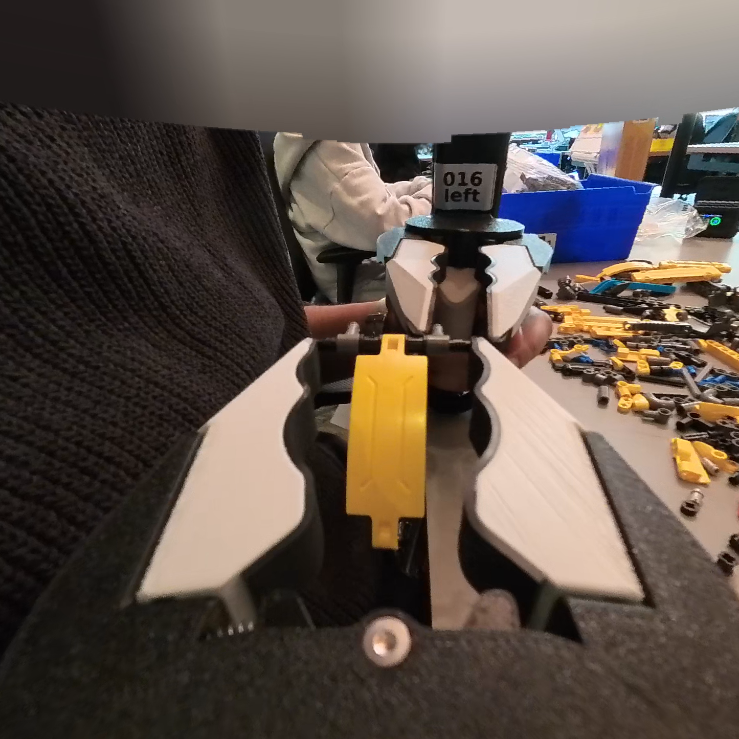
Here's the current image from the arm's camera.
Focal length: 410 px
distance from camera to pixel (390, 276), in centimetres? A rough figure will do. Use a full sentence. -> From the lens, pixel (390, 276) is about 19 cm away.
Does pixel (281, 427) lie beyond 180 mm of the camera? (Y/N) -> N
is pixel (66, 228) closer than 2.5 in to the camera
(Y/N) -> N
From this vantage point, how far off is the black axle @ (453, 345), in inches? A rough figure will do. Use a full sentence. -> The black axle @ (453, 345) appears at a camera distance of 5 in.
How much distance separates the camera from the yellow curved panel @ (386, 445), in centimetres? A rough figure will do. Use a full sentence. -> From the lens, the yellow curved panel @ (386, 445) is about 13 cm away.
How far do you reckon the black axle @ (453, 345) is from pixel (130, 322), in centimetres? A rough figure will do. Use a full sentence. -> Taking depth into account, the black axle @ (453, 345) and pixel (130, 322) are 11 cm apart.
